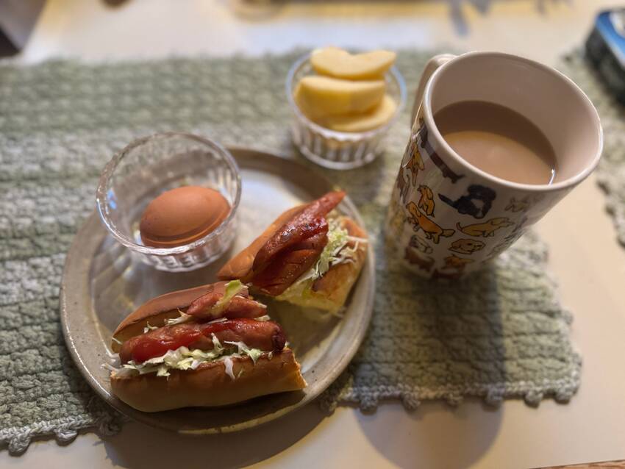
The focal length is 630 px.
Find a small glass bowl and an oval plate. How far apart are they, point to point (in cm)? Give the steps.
Small glass bowl: pixel (162, 176), depth ≈ 44.3 cm
Oval plate: pixel (137, 283), depth ≈ 40.3 cm
Gap in the image plane ≈ 7.2 cm
Depth gap = 44.3 - 40.3 = 4.0 cm
Distance = √(gap in the image plane² + depth gap²) = √(7.2² + 4.0²) = 8.2 cm
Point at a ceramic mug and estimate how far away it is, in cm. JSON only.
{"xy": [470, 195], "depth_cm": 32.6}
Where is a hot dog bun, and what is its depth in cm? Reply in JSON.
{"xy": [201, 377], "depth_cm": 34.3}
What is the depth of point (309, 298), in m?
0.380
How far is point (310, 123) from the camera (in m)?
0.446
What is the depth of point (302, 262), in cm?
37.3
